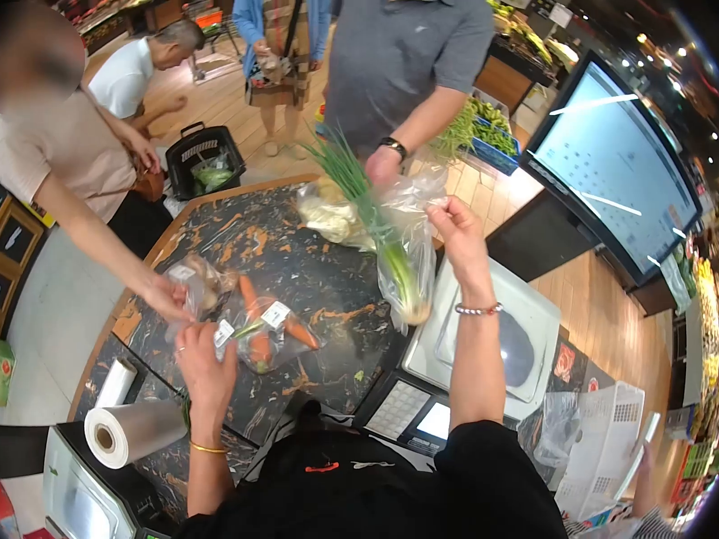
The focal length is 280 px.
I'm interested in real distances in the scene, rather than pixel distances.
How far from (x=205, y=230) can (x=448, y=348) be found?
604 millimetres

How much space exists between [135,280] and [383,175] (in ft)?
1.584

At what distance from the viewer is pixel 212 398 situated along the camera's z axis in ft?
0.952

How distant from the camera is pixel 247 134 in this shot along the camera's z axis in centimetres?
182.4

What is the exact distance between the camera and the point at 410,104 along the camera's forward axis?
636 mm

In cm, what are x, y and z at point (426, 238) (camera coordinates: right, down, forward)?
(9.1, -4.2, 37.1)

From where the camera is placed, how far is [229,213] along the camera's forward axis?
632mm

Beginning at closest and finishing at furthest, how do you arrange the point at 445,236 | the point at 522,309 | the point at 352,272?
the point at 445,236
the point at 522,309
the point at 352,272

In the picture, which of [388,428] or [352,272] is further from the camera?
[352,272]

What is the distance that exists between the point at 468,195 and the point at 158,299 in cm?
207.2

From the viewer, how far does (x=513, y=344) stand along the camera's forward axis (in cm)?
49.2

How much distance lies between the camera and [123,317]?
0.478m

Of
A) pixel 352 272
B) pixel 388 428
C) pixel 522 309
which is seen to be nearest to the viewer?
pixel 388 428

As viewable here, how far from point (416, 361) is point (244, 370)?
0.342 m

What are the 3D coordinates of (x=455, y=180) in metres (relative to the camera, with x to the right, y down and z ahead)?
(0.766, -0.707, 2.018)

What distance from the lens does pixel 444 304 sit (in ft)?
1.560

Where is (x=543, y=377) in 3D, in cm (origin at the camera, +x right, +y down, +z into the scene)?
(41.0, 23.0, 47.5)

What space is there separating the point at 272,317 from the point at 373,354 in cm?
23.2

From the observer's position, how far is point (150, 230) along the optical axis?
3.989 feet

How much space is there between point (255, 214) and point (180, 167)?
1.075 meters

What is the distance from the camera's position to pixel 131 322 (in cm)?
47.8

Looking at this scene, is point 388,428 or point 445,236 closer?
point 445,236

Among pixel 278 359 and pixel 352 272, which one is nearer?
pixel 278 359
